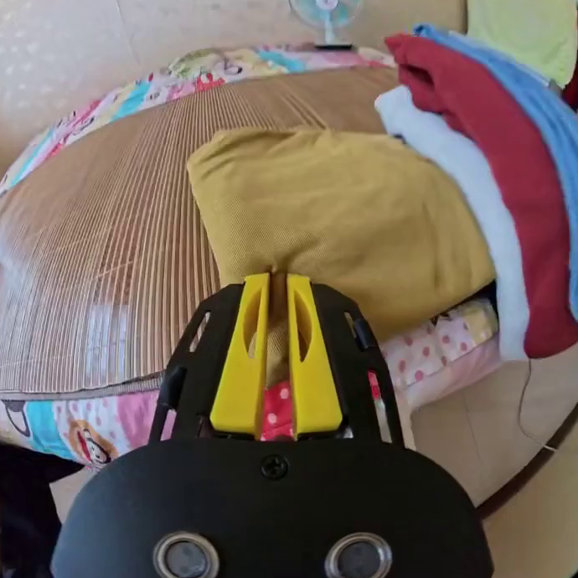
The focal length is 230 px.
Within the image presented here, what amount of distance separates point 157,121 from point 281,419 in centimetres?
63.7

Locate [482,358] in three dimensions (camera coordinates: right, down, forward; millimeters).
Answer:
(180, 64, 171)

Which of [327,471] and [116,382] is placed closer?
[327,471]

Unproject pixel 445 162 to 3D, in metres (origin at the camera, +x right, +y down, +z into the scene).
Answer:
(0.148, -0.117, 0.174)

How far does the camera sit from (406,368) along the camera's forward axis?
165 millimetres

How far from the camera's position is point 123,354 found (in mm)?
178

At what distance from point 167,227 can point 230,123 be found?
0.266m

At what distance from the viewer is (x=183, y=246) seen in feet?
0.752

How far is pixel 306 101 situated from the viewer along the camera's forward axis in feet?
1.307

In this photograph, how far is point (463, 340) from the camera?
17.3cm

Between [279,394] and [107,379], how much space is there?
0.160 meters

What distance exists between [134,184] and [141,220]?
101 mm

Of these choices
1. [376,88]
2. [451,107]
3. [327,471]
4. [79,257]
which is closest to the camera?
[327,471]

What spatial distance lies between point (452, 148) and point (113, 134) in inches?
28.45

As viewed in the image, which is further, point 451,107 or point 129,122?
point 129,122

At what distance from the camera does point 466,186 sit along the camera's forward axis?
15.7 centimetres

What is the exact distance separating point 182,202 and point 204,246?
3.45 inches

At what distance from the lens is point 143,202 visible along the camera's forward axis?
27.1 centimetres

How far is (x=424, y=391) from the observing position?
6.46 inches

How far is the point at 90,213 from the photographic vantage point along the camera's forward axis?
0.276 metres

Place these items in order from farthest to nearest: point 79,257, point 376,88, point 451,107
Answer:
point 376,88 > point 79,257 > point 451,107

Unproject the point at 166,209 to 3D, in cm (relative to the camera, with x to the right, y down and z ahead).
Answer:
(-15.3, -10.0, 25.9)

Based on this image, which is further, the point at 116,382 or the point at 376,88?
the point at 376,88
